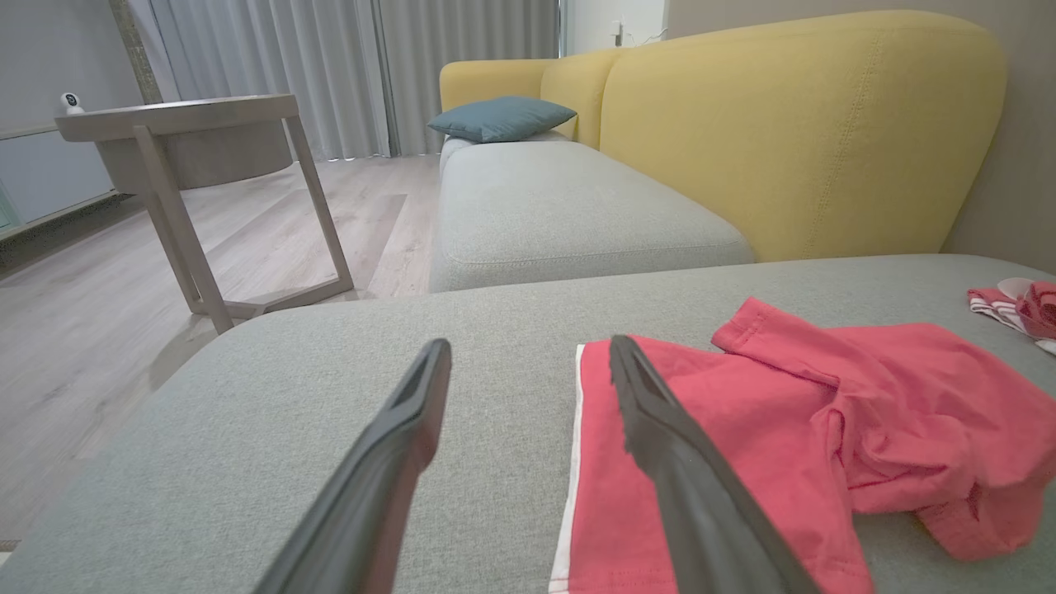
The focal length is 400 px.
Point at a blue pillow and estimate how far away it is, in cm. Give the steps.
Location: (504, 118)
Endpoints: (428, 126), (575, 112)
Apparent size = √((575 - 428)² + (126 - 112)²) = 148 px
Actual size ≈ 65.9 cm
Distance = focal length · actual size / apparent size = 400 · 65.9 / 148 = 178.1 cm
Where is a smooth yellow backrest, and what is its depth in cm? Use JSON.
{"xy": [812, 122], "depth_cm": 60.9}
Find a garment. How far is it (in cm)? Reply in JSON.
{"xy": [863, 419], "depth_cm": 20.9}
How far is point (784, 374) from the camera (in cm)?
24.5
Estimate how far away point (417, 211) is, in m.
2.052
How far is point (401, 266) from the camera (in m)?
1.459
